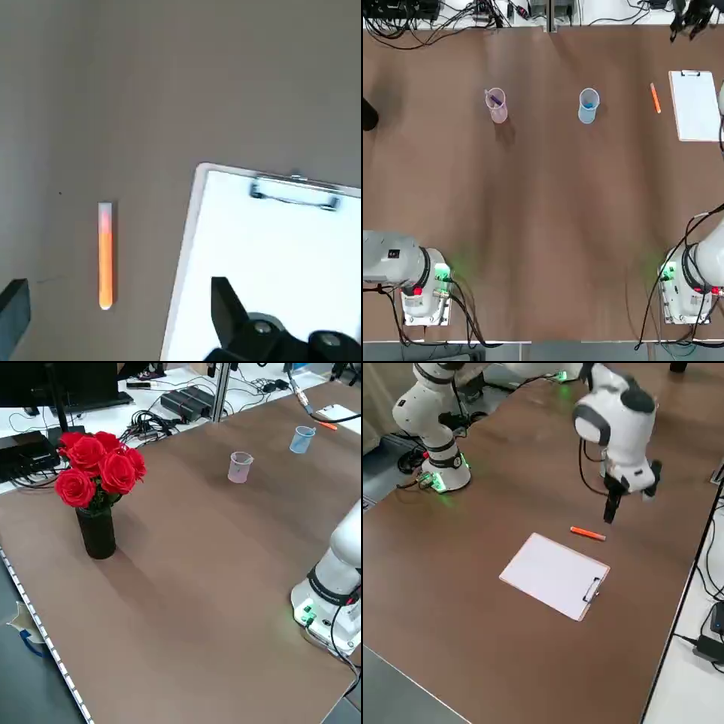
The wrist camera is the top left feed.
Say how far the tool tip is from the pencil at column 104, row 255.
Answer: Estimated at 22.8 cm.
